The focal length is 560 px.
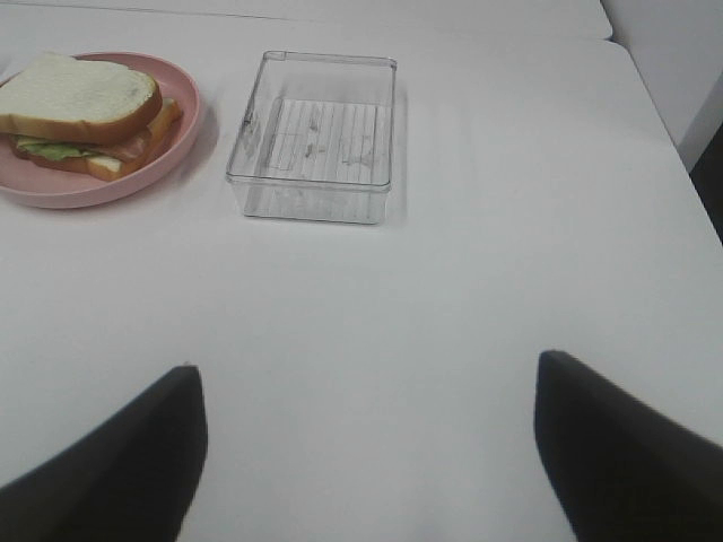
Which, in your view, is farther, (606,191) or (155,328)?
(606,191)

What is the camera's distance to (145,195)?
0.487 meters

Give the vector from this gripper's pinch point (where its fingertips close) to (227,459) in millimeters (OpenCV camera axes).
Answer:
(-81, 95, 223)

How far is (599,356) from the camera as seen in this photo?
395mm

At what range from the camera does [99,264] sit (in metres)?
0.437

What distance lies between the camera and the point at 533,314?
0.416 metres

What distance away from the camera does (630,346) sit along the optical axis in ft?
1.316

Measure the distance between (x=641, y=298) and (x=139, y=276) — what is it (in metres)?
0.379

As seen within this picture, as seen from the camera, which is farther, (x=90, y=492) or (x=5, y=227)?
(x=5, y=227)

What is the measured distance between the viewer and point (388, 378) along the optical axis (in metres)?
0.380

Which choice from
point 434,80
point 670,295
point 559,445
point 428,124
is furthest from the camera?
point 434,80

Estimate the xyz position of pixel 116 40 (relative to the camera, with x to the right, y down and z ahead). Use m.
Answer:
(-0.275, -0.236, 0.640)

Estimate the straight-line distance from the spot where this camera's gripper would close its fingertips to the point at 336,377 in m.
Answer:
0.266

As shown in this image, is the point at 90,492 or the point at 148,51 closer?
the point at 90,492

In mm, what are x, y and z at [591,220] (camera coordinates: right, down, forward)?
(193, -25, 478)

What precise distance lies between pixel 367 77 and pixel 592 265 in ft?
0.909

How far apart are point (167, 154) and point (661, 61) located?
1.601 ft

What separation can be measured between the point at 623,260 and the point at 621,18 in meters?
0.367

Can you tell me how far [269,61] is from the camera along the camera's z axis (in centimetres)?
54.4

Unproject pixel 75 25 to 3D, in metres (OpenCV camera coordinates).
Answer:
(-0.330, -0.259, 0.657)

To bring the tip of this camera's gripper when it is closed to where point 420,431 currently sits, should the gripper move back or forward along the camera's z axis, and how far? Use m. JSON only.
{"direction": "forward", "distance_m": 0.237}

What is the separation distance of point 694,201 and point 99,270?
49.5cm

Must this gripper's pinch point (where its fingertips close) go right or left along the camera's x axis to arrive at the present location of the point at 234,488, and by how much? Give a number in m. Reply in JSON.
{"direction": "left", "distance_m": 0.075}

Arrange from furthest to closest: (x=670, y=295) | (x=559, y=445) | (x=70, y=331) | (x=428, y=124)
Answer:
(x=428, y=124), (x=670, y=295), (x=70, y=331), (x=559, y=445)

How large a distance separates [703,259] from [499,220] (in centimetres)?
16.0

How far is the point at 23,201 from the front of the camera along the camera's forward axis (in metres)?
0.455

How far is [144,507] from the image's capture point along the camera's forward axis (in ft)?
0.293
